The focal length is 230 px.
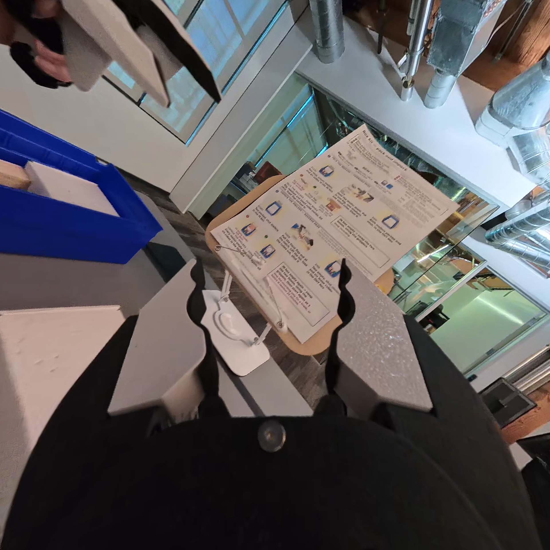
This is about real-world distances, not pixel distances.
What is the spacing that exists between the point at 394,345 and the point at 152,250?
1.916ft

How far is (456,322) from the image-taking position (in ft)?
12.861

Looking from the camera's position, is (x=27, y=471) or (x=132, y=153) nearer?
(x=27, y=471)

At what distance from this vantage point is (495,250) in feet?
10.297

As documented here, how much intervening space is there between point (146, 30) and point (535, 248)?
3940mm

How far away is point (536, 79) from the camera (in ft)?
5.338

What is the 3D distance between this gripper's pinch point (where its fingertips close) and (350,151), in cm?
49.2

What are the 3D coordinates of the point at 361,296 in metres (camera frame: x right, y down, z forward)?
(0.036, 0.009, 0.097)

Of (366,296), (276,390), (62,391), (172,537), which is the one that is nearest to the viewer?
(172,537)

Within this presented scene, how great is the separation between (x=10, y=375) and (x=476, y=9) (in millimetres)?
2678

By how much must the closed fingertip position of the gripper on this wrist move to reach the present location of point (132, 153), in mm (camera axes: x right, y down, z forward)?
(-1694, -1437, 2592)

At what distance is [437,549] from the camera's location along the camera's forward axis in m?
0.037

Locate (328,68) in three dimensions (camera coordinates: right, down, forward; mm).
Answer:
(658, -2537, 2841)

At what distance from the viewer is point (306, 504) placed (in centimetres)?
4.1

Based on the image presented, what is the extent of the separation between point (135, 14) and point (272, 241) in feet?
1.066

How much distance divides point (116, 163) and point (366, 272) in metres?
3.338

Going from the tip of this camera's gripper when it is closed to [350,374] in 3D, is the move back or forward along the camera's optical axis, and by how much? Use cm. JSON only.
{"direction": "back", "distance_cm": 8.6}

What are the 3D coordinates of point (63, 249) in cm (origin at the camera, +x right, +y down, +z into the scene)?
(-30.8, -3.8, 33.6)

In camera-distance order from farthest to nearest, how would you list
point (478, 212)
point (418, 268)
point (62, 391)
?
point (418, 268) > point (478, 212) > point (62, 391)

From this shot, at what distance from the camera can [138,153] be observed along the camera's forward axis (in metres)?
2.804

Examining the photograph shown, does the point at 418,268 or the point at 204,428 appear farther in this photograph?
the point at 418,268

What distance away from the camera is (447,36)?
5.736 ft

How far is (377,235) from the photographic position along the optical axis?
0.440m

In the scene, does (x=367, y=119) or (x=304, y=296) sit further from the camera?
(x=367, y=119)

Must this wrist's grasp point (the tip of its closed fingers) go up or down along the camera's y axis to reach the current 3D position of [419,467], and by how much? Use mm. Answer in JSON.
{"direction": "down", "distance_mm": 51}

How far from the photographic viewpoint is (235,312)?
0.601 meters

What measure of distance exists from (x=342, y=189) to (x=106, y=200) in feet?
1.553
